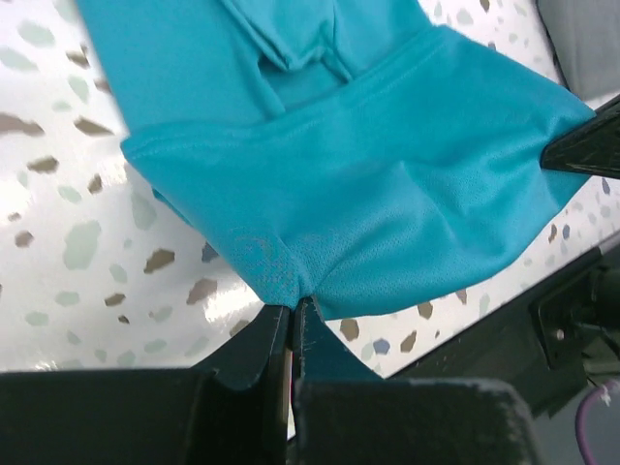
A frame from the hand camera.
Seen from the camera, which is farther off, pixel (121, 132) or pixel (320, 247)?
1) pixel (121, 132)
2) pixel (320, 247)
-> 1)
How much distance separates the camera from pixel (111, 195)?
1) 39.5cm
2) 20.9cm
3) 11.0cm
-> 2)
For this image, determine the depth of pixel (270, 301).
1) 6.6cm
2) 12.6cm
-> 2)
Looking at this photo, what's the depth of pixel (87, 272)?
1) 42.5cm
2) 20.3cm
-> 2)
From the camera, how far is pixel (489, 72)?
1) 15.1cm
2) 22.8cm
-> 2)
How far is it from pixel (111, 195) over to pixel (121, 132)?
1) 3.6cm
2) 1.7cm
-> 1)
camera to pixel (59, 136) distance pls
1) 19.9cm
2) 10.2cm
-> 1)
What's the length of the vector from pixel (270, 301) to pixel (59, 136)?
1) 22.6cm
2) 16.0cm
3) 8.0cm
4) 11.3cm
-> 2)
